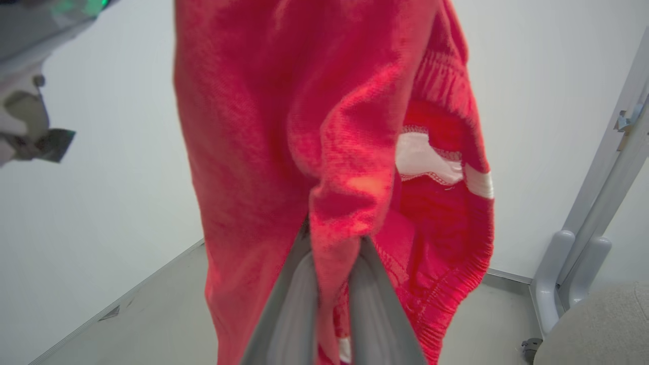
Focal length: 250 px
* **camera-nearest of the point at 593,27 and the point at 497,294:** the point at 593,27
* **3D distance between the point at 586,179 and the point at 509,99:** 21.7 cm
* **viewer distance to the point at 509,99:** 46.6 cm
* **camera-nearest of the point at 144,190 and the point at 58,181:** the point at 58,181
